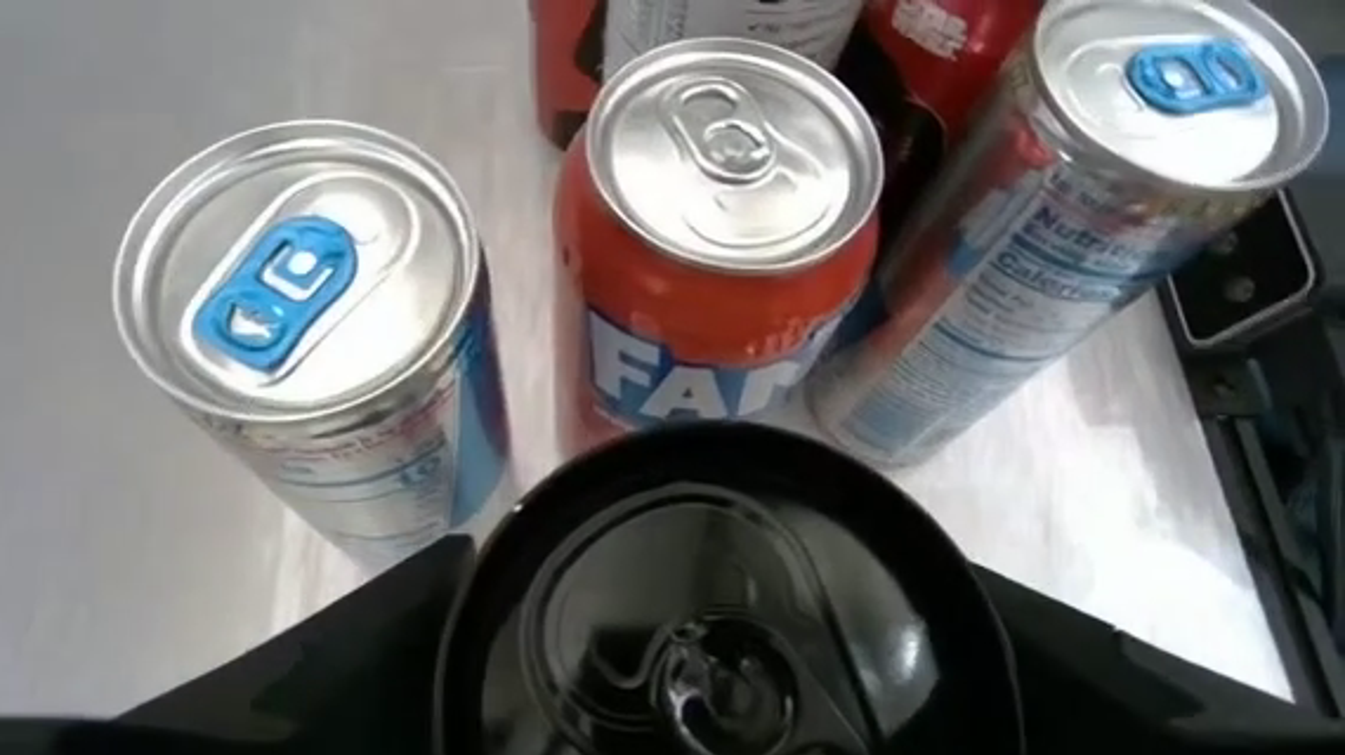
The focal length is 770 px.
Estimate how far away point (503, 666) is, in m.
0.075
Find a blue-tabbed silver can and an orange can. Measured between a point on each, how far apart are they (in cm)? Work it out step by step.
Blue-tabbed silver can: at (1152, 121), depth ≈ 13.4 cm
Orange can: at (723, 166), depth ≈ 13.6 cm
Offset across the image ≈ 7.6 cm
Depth offset = 13.6 - 13.4 = 0.2 cm
Straight-line distance = √(offset across the image² + depth offset²) = √(7.6² + 0.2²) = 7.6 cm
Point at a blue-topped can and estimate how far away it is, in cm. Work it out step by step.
Position in the image: (303, 279)
Edge pixels: (234, 452), (463, 204)
Apparent size = √((463 - 234)² + (452 - 204)²) = 338 px
Real size ≈ 5.0 cm
Depth = focal length · real size / apparent size = 770 · 5.0 / 338 = 11.4 cm
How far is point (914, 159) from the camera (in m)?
0.193
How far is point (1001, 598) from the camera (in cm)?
8.2
